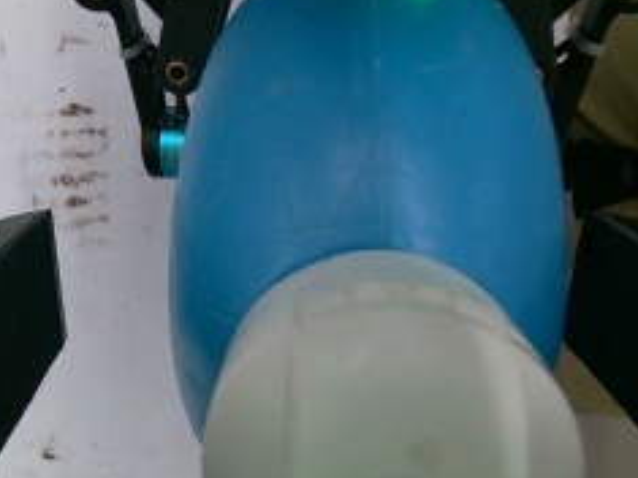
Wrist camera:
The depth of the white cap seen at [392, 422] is 6.2 centimeters.
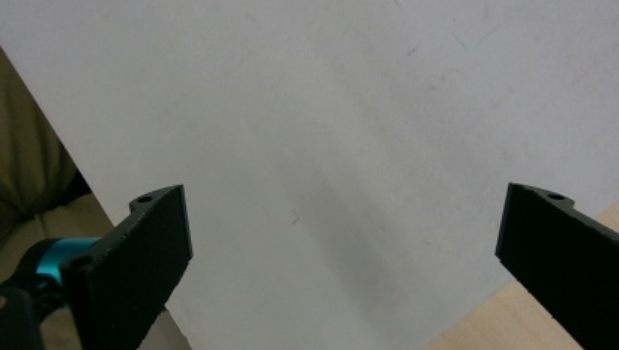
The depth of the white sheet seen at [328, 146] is 20.8 centimeters.
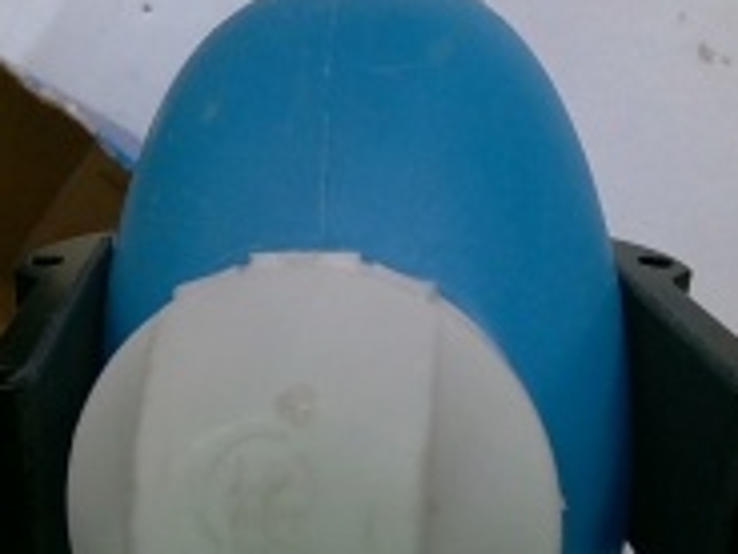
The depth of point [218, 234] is 8.5 centimeters.
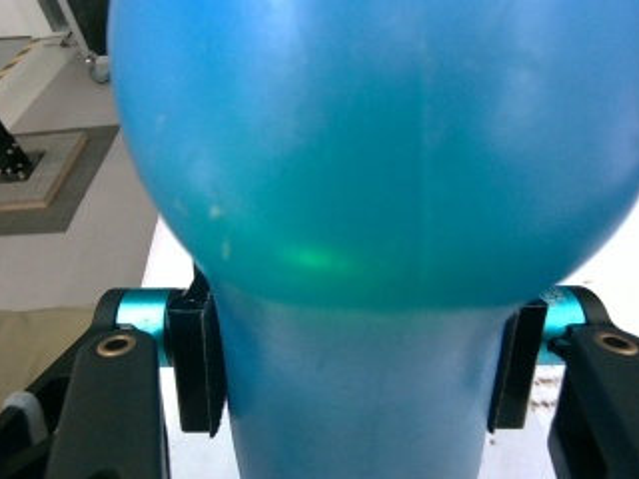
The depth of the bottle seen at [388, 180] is 4.4 centimeters.
